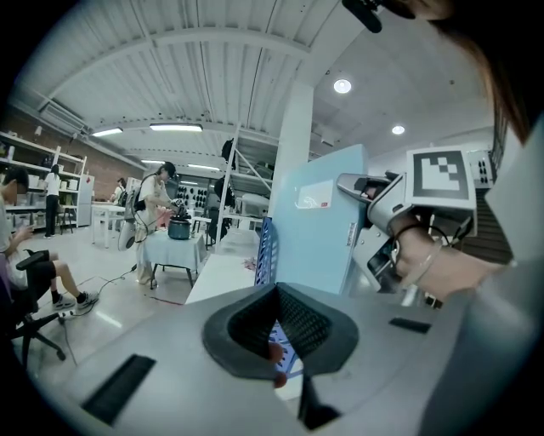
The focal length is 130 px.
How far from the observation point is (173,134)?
2629 millimetres

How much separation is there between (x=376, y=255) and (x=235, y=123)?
316.1 centimetres

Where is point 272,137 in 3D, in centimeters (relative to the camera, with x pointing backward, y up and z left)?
(-128.0, 90.7, 1.5)

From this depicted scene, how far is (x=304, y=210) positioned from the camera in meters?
0.267

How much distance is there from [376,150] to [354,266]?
330.47 inches

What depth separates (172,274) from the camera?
1.666m

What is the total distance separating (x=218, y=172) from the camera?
5.010 meters

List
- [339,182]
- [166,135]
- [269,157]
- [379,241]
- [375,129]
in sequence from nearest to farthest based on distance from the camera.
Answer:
[379,241] < [339,182] < [269,157] < [166,135] < [375,129]

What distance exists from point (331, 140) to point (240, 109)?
5.114 metres

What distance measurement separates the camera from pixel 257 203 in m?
1.333

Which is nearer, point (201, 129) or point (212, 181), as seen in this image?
point (201, 129)

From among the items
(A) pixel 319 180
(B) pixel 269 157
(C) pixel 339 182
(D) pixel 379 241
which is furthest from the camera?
(B) pixel 269 157

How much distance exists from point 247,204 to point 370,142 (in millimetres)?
7505

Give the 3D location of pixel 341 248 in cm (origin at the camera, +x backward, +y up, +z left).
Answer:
(-18.3, -4.4, -10.4)

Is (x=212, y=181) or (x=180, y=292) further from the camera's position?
(x=212, y=181)

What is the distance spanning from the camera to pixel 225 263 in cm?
72.6

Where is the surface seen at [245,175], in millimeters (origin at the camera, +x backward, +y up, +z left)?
(-1255, 446, 291)

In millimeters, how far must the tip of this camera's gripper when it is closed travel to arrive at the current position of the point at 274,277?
200

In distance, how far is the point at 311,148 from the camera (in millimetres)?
6584

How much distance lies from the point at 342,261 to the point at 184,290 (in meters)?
2.010

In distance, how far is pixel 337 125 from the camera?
4.826 meters

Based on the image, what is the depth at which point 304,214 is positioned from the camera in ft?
0.869

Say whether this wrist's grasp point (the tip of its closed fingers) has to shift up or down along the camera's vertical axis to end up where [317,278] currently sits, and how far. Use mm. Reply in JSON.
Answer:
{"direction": "down", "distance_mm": 47}

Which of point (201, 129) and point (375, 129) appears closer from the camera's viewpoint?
point (201, 129)

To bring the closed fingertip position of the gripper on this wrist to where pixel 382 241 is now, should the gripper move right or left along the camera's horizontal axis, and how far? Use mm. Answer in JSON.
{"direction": "right", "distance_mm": 108}

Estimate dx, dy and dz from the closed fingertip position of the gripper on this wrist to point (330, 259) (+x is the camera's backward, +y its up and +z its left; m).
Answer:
(-0.085, -0.011, -0.084)

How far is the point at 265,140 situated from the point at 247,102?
1245mm
